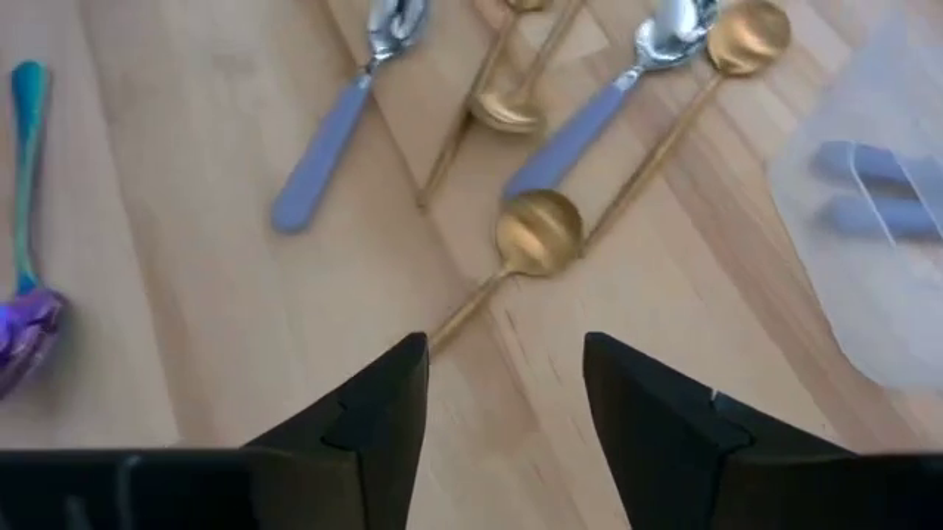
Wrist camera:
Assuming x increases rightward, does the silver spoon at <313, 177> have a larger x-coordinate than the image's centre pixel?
No.
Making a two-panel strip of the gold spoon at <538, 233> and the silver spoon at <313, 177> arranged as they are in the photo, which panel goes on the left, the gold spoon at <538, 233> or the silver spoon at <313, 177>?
The silver spoon.
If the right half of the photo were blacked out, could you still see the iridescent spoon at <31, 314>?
Yes.
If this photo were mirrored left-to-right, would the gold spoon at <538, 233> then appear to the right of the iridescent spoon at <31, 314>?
No.
